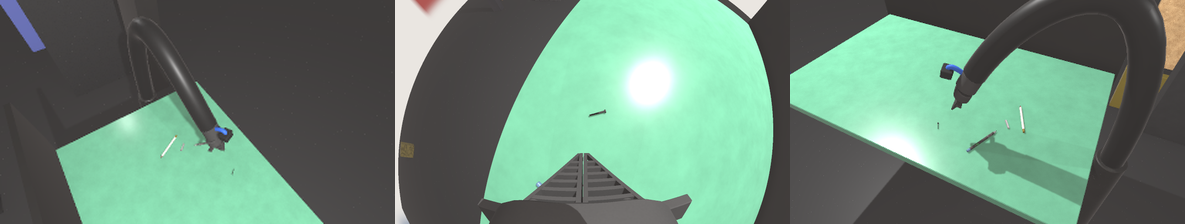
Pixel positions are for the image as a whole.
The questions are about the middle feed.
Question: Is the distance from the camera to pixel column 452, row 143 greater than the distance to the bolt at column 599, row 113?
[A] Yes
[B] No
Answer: A

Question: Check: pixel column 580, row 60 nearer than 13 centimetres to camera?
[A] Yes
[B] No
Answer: B

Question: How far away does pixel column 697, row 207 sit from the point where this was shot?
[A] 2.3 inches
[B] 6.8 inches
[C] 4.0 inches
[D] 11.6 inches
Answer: B

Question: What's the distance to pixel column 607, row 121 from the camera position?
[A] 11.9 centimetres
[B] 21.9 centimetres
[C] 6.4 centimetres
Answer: B

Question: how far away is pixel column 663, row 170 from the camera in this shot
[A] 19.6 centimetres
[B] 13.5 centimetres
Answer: A

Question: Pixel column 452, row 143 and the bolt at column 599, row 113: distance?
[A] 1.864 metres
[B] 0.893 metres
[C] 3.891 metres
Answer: A

